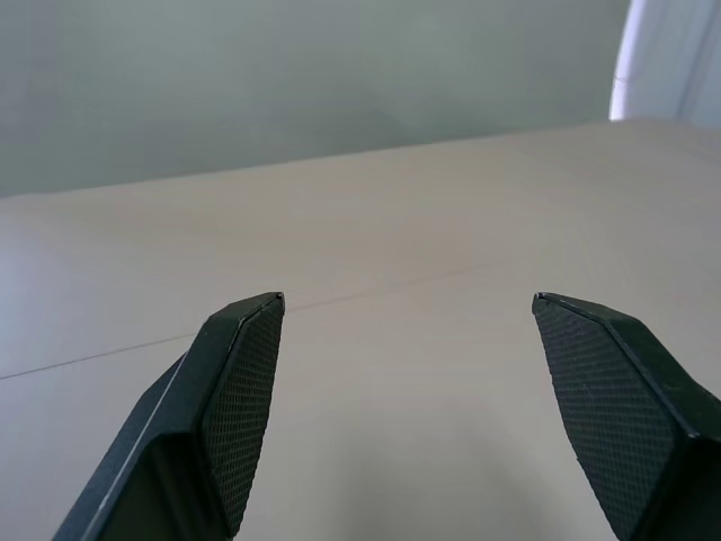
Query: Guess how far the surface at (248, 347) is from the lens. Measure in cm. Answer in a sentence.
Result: The depth of the surface at (248, 347) is 8 cm.
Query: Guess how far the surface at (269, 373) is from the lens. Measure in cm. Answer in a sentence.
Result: The depth of the surface at (269, 373) is 9 cm.
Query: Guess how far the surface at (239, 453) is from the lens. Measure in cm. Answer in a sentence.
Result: The depth of the surface at (239, 453) is 7 cm.
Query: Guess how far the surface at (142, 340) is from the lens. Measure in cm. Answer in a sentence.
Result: The depth of the surface at (142, 340) is 29 cm.
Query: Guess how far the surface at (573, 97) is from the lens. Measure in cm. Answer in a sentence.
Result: The depth of the surface at (573, 97) is 91 cm.
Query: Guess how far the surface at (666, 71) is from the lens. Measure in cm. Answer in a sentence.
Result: The depth of the surface at (666, 71) is 90 cm.
